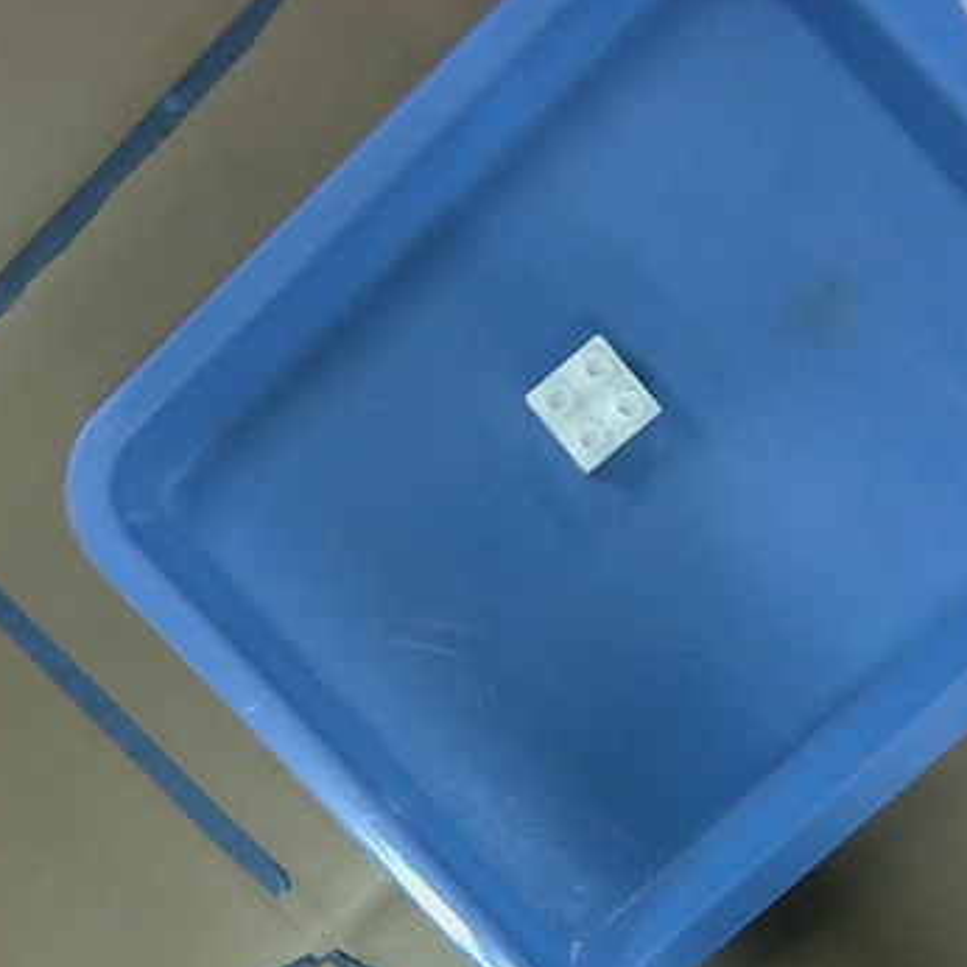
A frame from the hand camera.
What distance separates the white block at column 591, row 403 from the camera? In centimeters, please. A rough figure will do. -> Estimated at 42 centimeters.
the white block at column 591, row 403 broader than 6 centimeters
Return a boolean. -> false
